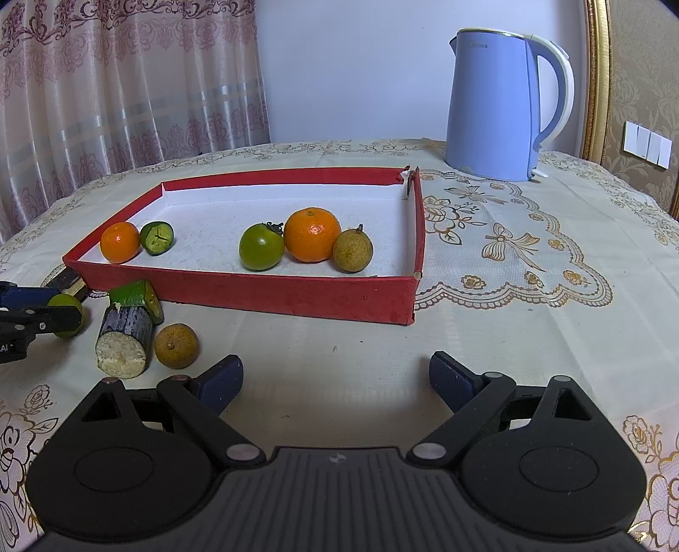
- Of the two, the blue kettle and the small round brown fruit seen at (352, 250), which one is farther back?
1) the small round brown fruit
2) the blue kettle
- 2) the blue kettle
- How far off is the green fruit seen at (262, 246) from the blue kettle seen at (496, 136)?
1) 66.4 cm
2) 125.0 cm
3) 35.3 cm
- 3) 35.3 cm
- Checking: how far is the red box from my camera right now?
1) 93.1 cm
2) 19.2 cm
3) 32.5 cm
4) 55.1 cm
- 3) 32.5 cm
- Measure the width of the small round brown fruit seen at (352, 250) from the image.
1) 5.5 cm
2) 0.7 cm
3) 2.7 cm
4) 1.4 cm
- 3) 2.7 cm
